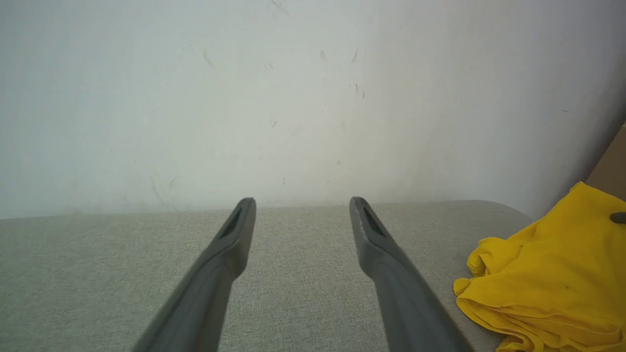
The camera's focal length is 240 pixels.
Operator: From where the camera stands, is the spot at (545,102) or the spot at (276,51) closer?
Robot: the spot at (276,51)
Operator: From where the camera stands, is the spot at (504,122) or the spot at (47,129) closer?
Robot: the spot at (47,129)
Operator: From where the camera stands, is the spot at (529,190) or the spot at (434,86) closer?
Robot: the spot at (434,86)
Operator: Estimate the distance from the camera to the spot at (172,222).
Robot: 36.3 centimeters
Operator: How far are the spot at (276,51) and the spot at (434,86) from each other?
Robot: 35.3 centimeters
